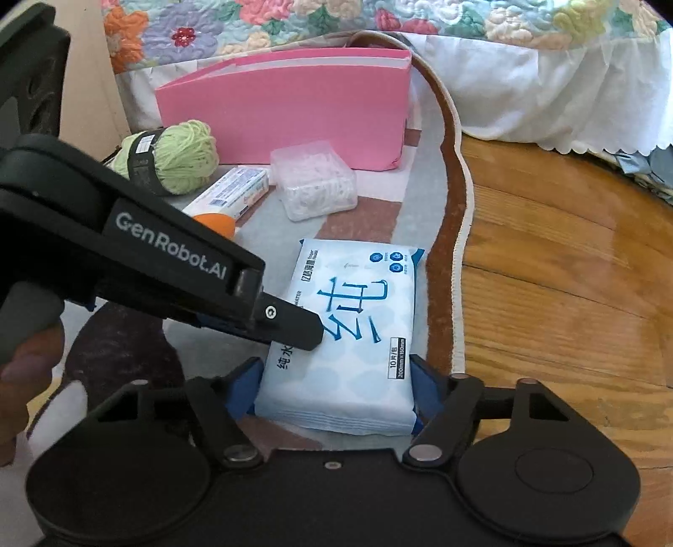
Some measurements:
Prompt: So how far away from us is the spot at (390, 317) in this picture?
Response: About 139 millimeters

Prompt: Would you say the spot at (233, 139) or the spot at (315, 88) is farther from the camera?
Response: The spot at (233, 139)

Prompt: i need the depth for the spot at (176, 141)
Response: About 233 millimeters

Prompt: Please tell me the depth of the spot at (269, 189) as seen from the camera.
Response: About 281 millimeters

Prompt: Is it the case that the spot at (520, 55) is closer to the camera than the spot at (388, 78)? (yes/no)
Response: No

Prompt: Now find how far the spot at (269, 189) is from the spot at (233, 139).
Response: About 82 millimeters

